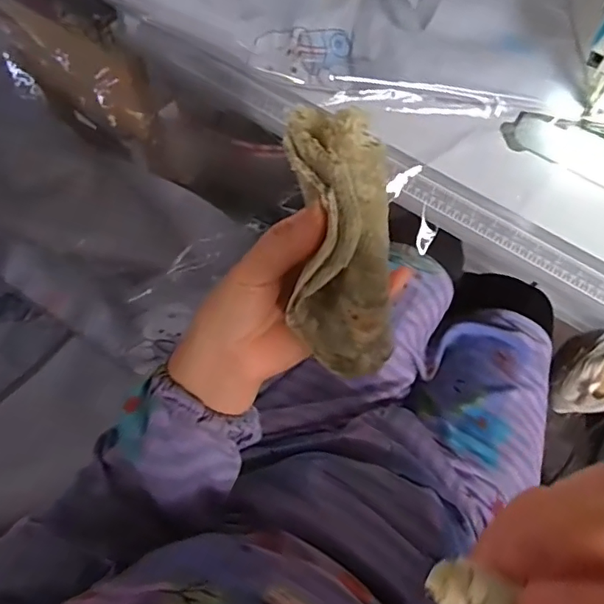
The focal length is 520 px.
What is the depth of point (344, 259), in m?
0.261
